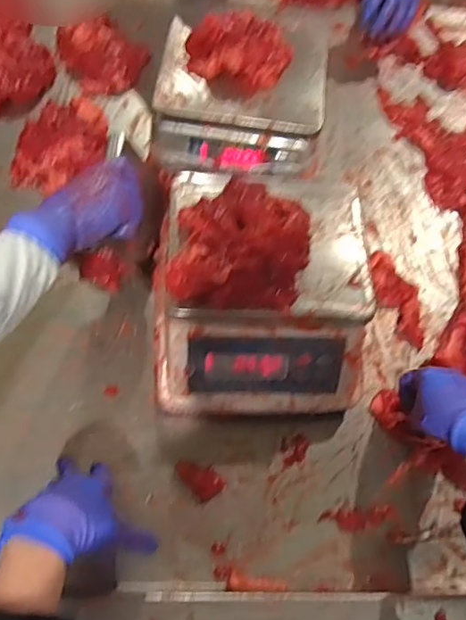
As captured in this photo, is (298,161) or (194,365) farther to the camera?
(298,161)

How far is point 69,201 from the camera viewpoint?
53.1cm

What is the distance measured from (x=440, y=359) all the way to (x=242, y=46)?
0.47 metres

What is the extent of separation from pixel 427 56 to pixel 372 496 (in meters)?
0.73

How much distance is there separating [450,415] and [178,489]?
0.948 ft

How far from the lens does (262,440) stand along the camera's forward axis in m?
0.59

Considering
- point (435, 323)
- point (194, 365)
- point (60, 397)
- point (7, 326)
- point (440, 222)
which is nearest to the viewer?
point (7, 326)

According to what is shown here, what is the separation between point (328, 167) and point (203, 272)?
1.291 feet

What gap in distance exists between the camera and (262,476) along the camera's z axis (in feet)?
1.89

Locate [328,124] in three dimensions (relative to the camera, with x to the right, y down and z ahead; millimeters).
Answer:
(149, -291, 818)

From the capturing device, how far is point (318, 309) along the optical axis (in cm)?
51.0

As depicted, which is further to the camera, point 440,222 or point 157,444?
point 440,222

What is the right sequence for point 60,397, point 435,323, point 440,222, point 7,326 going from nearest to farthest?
1. point 7,326
2. point 60,397
3. point 435,323
4. point 440,222

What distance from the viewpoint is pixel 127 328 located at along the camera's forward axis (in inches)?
25.65

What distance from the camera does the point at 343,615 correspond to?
0.48 metres

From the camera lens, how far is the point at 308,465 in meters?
0.59

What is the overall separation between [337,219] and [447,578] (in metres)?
0.39

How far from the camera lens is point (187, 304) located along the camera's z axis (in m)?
0.50

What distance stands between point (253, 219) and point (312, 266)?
8.3 cm

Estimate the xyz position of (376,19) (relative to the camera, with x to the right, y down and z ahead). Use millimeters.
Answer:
(230, -466, 835)

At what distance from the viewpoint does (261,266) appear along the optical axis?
48.9cm

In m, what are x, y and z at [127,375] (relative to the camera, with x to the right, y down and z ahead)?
(-0.126, 0.078, 0.629)

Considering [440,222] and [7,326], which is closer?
[7,326]
